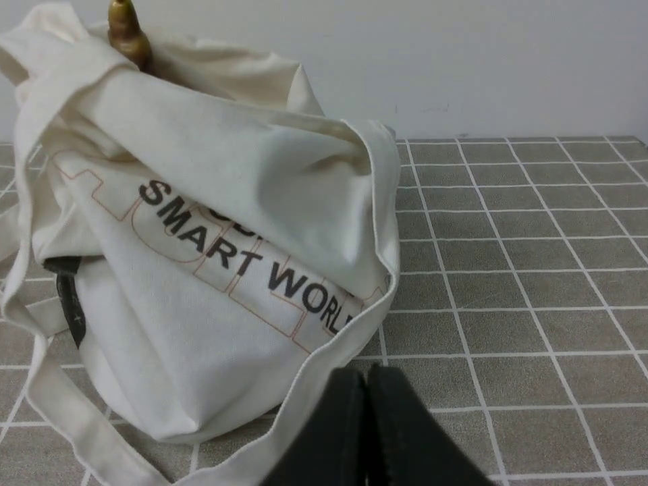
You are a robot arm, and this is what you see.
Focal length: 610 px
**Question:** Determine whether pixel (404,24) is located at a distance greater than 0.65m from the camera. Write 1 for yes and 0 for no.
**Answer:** 0

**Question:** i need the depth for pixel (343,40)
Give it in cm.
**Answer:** Depth: 52.2cm.

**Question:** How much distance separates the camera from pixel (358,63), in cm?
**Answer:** The camera is 53.3cm from pixel (358,63).

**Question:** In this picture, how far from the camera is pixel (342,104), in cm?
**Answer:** That's 55.5cm.

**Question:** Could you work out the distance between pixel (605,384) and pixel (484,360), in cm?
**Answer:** Straight line: 6.1cm.

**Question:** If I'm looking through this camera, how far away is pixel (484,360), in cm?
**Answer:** About 32.6cm.

